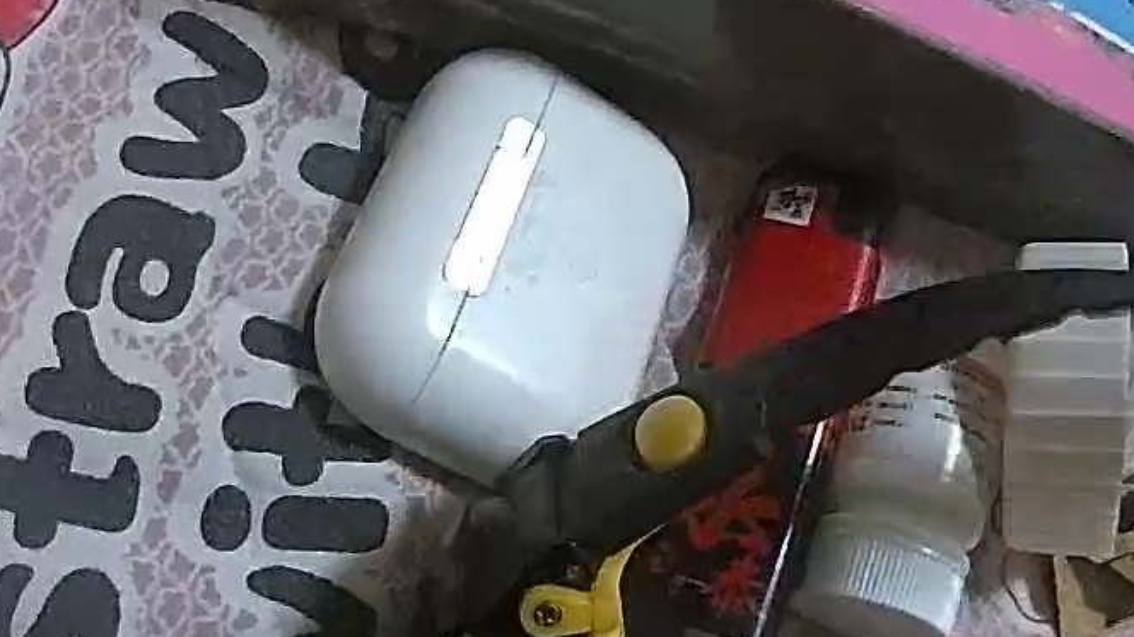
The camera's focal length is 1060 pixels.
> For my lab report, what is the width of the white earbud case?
0.043 m
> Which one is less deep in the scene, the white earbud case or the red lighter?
the white earbud case
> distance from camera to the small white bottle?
0.143 m
